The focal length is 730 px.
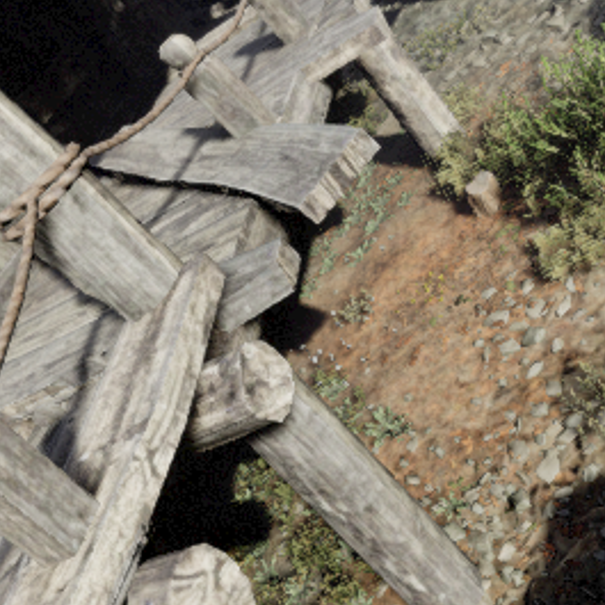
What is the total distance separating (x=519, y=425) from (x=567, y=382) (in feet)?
1.34

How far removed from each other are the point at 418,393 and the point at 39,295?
2.90 metres

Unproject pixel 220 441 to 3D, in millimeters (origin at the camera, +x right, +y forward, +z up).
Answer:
(-353, 2978, -583)

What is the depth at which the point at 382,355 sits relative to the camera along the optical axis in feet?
20.5

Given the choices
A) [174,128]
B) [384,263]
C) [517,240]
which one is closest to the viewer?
[174,128]

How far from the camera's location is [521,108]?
718cm

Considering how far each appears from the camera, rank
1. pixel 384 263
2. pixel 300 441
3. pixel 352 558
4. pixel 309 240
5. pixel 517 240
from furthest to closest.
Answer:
pixel 309 240 > pixel 384 263 > pixel 517 240 > pixel 352 558 > pixel 300 441

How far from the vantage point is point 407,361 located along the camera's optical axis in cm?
598

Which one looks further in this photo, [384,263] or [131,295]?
[384,263]

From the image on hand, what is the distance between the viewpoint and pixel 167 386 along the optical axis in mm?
2655

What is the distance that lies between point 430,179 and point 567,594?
183 inches

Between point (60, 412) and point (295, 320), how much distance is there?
410cm

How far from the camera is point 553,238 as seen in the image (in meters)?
5.61

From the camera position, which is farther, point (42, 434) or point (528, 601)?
point (528, 601)

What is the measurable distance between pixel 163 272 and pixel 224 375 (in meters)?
0.65

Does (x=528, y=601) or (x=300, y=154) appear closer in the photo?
(x=300, y=154)

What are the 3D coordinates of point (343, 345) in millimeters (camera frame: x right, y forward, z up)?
(336, 6715, -413)

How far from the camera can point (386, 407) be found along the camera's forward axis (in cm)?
565

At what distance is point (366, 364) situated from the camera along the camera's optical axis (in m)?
6.31

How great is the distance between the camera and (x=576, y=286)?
5.35 metres

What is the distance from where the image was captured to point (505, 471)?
4669mm

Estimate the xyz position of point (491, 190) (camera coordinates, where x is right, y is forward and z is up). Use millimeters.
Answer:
(1567, 6522, 930)

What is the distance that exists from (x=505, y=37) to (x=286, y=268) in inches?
249
